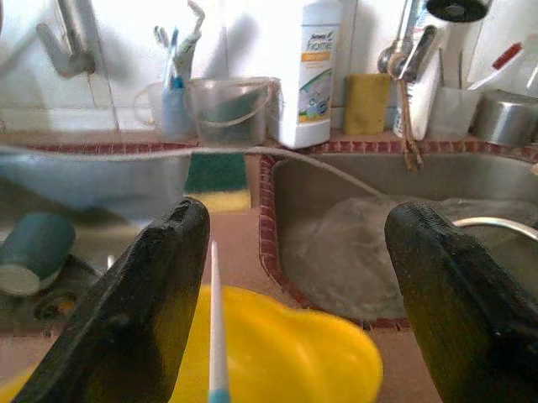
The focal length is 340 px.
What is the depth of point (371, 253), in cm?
46.7
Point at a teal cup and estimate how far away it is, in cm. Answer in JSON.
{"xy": [31, 253], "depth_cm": 43.6}
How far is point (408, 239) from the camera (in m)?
0.09
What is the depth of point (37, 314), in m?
0.44
